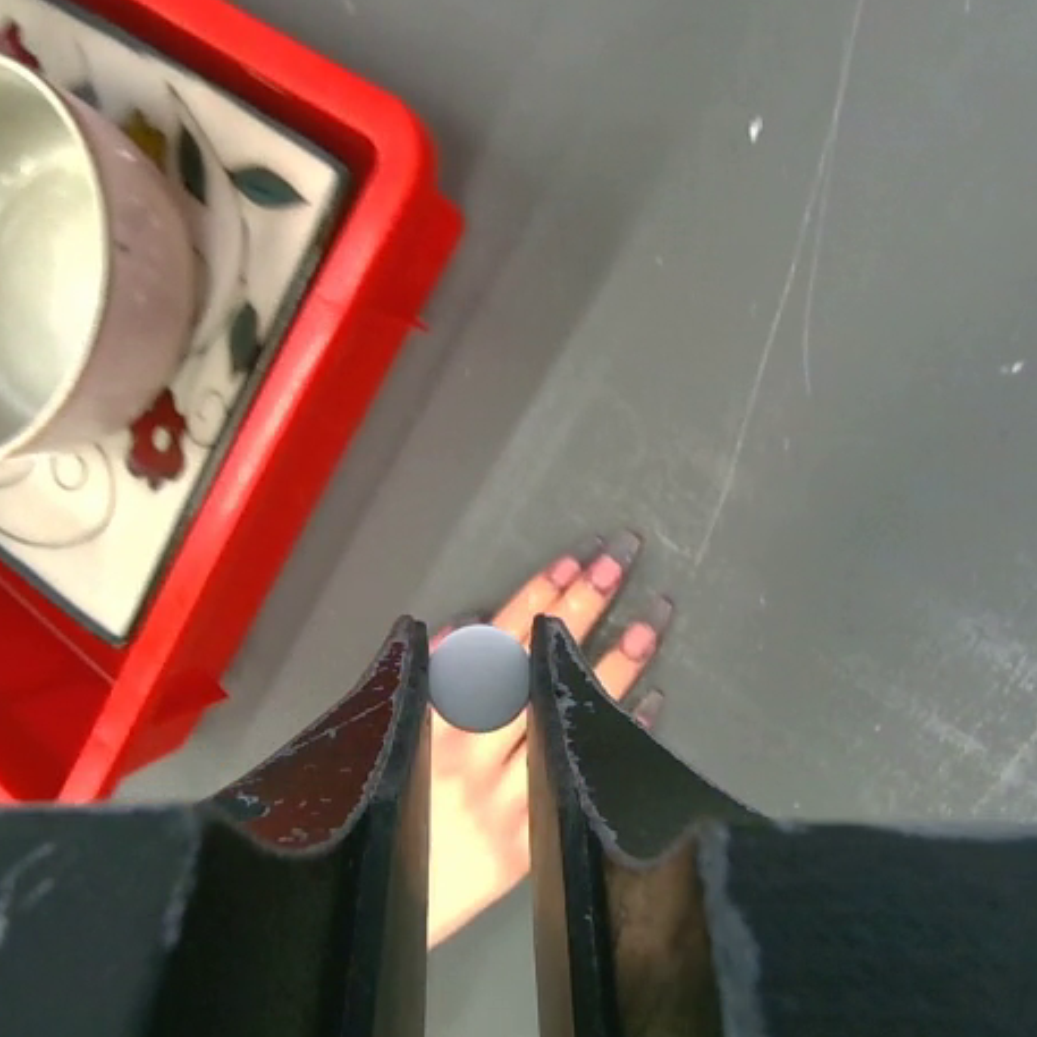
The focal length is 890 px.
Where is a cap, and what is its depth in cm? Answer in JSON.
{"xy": [479, 681], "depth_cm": 13.0}
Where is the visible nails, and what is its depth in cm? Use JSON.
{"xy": [606, 572], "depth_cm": 30.9}
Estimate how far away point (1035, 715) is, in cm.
27.5
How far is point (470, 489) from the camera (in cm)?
33.9
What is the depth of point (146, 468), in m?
0.354
